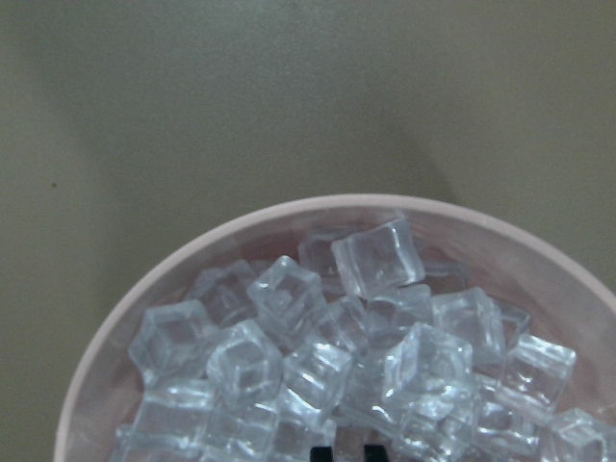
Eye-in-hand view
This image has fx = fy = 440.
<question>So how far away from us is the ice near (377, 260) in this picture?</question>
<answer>about 6.4 in</answer>
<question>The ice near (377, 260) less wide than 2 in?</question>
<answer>yes</answer>
